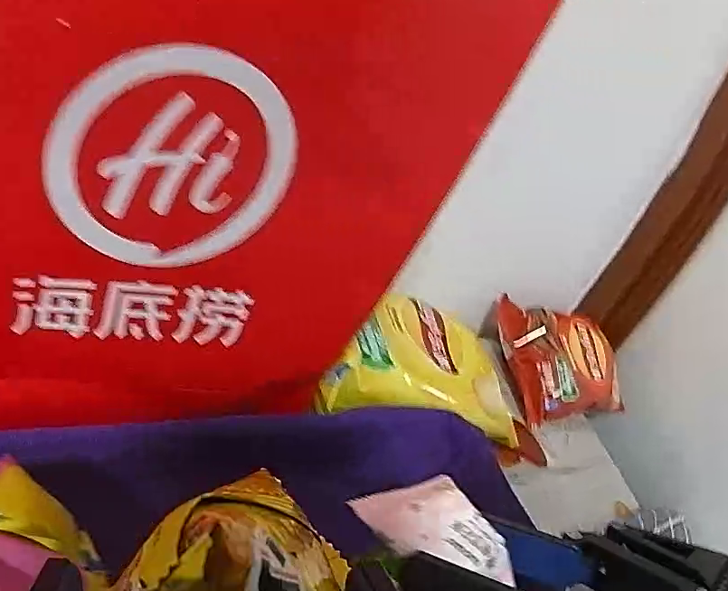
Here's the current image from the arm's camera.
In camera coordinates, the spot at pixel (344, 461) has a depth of 297 millimetres.
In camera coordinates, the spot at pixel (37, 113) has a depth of 138 millimetres.
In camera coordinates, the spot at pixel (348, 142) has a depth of 199 millimetres.
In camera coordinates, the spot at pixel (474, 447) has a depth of 336 millimetres.
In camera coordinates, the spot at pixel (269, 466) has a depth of 266 millimetres.
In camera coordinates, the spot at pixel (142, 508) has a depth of 218 millimetres.
